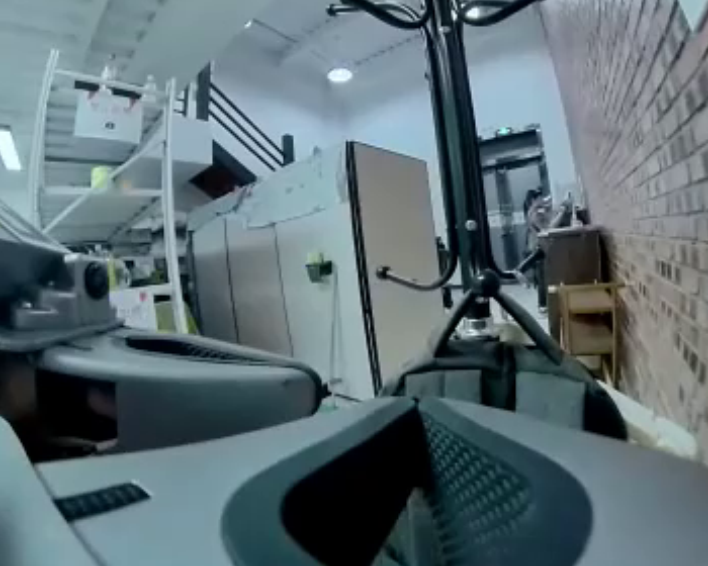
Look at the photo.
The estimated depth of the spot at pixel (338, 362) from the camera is 215 centimeters.
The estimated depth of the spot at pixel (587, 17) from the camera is 76 centimeters.
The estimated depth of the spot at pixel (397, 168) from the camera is 213 centimeters.
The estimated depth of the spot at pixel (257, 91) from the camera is 444 centimeters.
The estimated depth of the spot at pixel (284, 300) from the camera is 245 centimeters.
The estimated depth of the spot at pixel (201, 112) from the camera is 350 centimeters.
